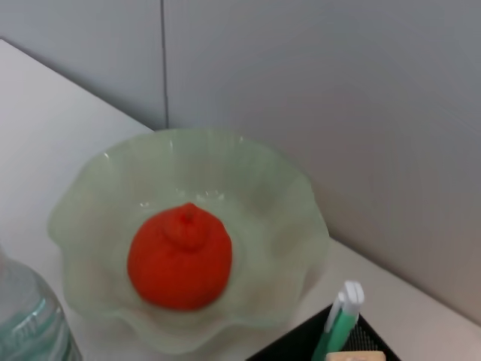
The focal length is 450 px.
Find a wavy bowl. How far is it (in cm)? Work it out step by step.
Location: (98, 204)
Endpoints: (63, 271), (315, 202)
Span in the image = sqrt((315 - 63)^2 + (271 - 202)^2) = 261 px
True span: about 20.5 cm
Depth = focal length * true span / span in the image = 450 * 20.5 / 261 = 35.3 cm
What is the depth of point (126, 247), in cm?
39.1
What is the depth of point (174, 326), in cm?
35.5
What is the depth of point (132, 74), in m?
0.503
